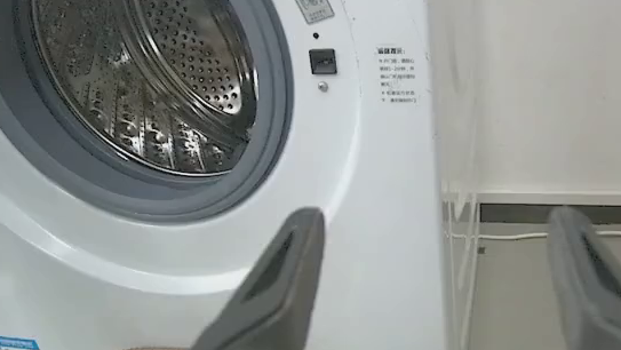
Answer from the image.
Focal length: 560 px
> Is point (334, 97) nearer to the camera than point (618, 133), or the other way round?
It's point (334, 97).
> Please report the distance between the lens and point (451, 61).
It's 0.542 m away.
> distance camera point (493, 296)
Maybe 0.889 m.
> how far is point (384, 239) from point (618, 133) in real life
Estimated: 0.627 m.
> For point (618, 216) and point (384, 239), whose distance to the camera is larger?
It's point (618, 216).
> the depth at point (487, 133)?
It's 1.004 m away.
> how far away is point (618, 216) from point (334, 97)
0.741 m or so.
